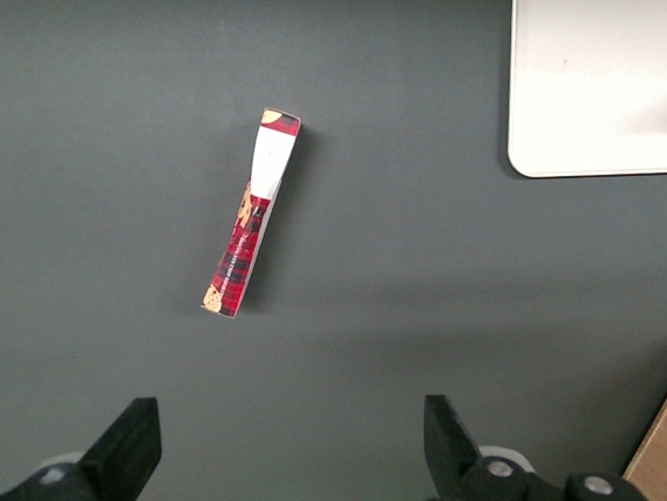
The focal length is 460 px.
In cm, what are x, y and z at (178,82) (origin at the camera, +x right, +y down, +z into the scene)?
(-18.7, -20.3, 54.4)

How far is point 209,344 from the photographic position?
0.604m

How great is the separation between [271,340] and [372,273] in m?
0.161

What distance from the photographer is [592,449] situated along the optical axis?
0.639m

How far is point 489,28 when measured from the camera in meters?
0.539

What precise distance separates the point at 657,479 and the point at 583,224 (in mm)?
341

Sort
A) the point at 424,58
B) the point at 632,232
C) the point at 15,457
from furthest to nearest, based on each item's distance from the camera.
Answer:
1. the point at 15,457
2. the point at 632,232
3. the point at 424,58

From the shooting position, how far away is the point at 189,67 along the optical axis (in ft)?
1.775

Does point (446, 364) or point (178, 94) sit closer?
point (178, 94)

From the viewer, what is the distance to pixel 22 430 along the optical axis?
62.4 cm

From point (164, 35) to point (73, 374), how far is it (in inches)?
18.10

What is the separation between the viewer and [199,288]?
0.590 meters

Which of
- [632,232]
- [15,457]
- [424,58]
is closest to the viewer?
[424,58]

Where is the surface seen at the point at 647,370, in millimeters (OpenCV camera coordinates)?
(423, 161, 619)

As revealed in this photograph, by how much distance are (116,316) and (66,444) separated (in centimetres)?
20.9

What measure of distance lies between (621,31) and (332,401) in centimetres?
58.1

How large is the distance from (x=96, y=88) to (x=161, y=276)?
0.797 feet

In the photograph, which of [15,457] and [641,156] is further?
[15,457]

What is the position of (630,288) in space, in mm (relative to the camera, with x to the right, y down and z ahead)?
(386, 49, 598)

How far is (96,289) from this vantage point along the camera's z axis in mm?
589

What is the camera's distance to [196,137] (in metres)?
0.556

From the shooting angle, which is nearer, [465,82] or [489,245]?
[465,82]

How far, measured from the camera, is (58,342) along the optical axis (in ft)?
1.973
